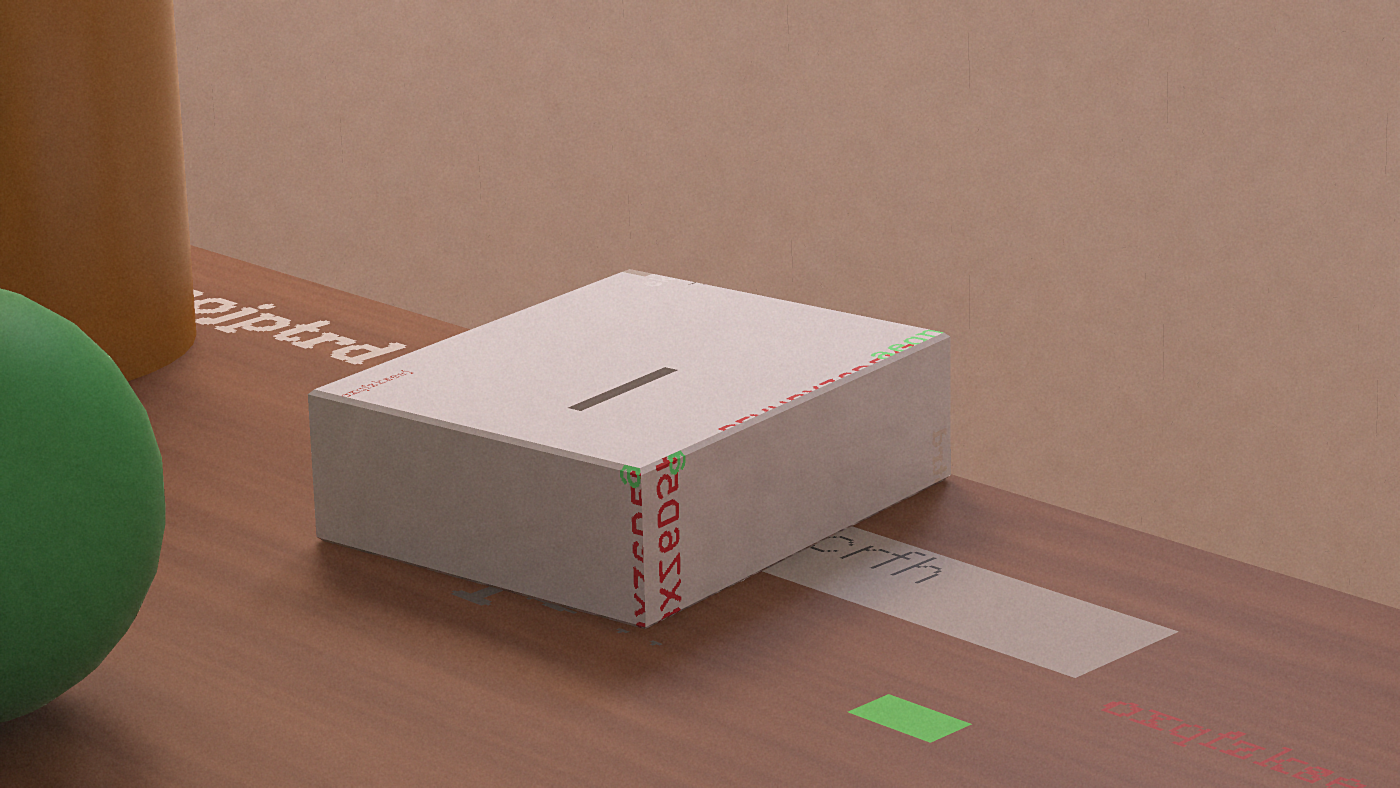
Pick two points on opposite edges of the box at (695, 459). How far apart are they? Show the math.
Real size ≈ 10.0 cm
Edge pixels: (324, 385), (899, 501)
Size in the image = √((899 − 324)² + (501 − 385)²) = 587 px
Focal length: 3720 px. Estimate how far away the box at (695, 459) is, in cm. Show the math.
Depth = focal length × real size / size in the image = 3720 × 10.0 / 587 = 63.4 cm
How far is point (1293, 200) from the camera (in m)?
0.903
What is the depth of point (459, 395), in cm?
61.4
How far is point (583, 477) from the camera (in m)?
0.585
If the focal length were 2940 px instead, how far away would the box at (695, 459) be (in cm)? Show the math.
Depth = focal length × real size / size in the image = 2940 × 10.0 / 587 = 50.1 cm
